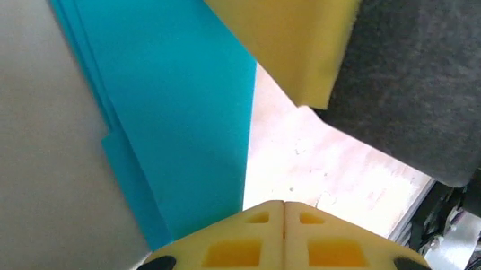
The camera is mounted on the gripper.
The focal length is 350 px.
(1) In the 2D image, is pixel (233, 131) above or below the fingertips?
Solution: above
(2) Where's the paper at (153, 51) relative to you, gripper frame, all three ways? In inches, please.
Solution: left by 1.1, up by 1.9 and back by 0.0
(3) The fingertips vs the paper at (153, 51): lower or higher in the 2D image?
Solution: lower
